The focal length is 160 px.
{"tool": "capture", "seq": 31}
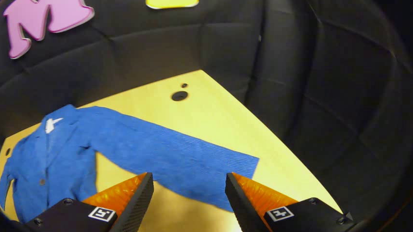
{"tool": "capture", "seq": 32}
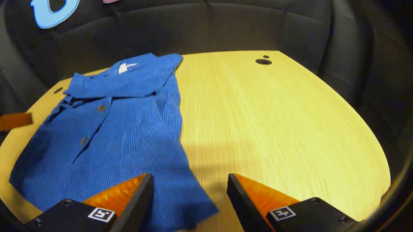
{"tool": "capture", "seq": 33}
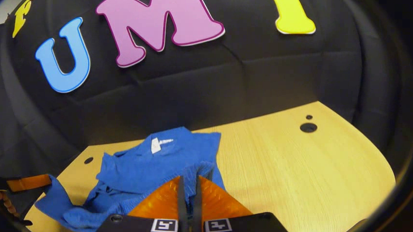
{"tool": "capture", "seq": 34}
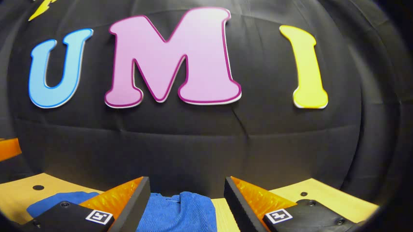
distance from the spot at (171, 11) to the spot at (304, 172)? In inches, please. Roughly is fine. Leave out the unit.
28
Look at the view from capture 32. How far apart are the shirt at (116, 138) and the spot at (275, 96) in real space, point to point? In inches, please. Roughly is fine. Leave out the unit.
13
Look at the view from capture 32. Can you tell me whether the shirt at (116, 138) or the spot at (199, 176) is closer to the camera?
spot at (199, 176)
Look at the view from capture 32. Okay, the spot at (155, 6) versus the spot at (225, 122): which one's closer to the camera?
spot at (225, 122)
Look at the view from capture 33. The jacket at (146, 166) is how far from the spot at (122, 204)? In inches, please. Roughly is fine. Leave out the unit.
8
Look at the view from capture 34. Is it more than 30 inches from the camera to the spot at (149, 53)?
no
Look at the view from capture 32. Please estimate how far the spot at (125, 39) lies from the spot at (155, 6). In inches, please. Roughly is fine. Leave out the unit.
8
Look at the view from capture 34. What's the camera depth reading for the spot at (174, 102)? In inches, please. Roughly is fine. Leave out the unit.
14
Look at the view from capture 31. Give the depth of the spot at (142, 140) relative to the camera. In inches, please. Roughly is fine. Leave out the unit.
13
